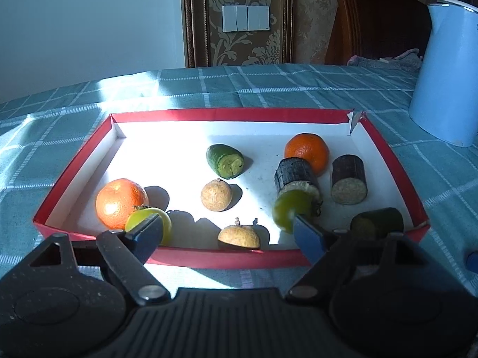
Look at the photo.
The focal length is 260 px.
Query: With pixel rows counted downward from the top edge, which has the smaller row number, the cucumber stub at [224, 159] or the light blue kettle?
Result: the light blue kettle
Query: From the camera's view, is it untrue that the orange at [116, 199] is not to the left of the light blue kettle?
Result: yes
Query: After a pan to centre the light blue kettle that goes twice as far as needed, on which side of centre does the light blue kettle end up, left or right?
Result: left
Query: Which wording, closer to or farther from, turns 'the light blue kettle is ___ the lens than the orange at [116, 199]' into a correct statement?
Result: farther from
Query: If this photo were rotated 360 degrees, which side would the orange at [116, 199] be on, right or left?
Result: left
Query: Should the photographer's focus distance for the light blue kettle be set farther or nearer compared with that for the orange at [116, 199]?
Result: farther
